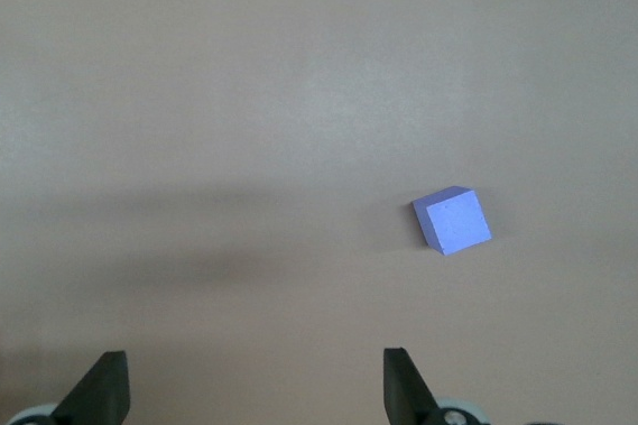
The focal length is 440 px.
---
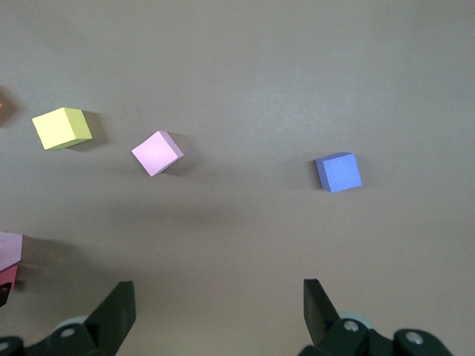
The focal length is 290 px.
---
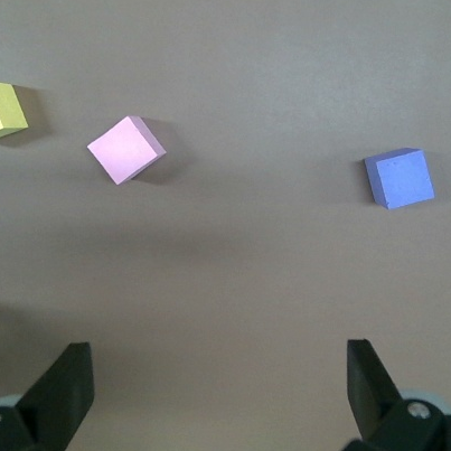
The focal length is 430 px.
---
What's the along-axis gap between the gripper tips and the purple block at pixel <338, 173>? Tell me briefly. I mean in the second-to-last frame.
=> 36.1 centimetres.
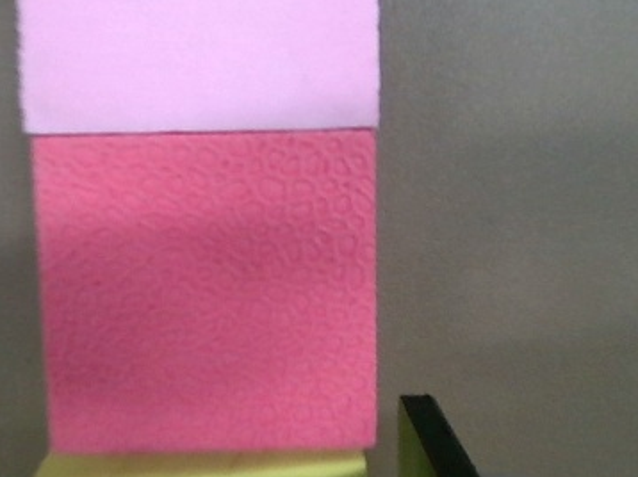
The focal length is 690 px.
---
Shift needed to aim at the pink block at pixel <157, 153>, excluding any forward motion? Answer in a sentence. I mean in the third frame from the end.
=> Move 13.3 centimetres to the left and 6.5 centimetres up.
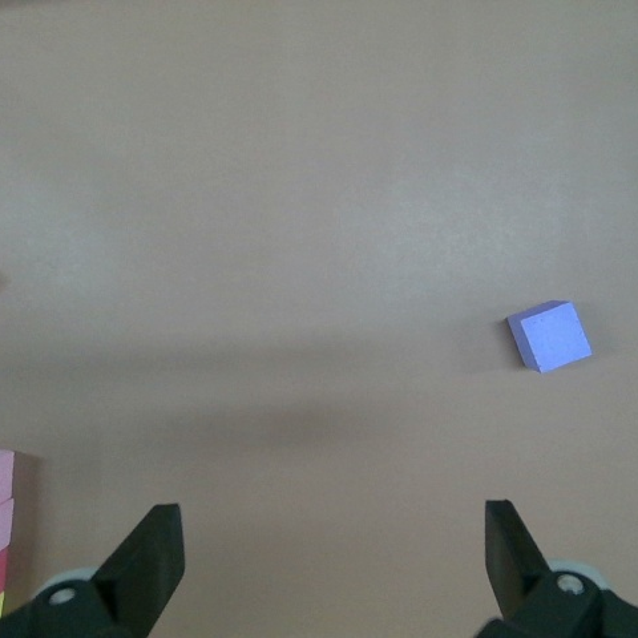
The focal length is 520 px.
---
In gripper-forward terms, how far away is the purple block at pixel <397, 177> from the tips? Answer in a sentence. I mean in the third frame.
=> The purple block at pixel <397, 177> is 36.1 centimetres ahead.
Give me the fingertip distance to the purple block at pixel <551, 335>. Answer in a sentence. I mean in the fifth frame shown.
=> I estimate 43.0 centimetres.
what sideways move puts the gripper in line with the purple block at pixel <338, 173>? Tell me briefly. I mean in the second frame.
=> 19.5 centimetres to the right or so.
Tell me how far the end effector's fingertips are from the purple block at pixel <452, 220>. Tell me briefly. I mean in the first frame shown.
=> About 38.6 centimetres.
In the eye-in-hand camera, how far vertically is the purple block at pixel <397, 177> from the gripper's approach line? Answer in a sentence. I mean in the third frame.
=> I'd say 3.2 centimetres up.
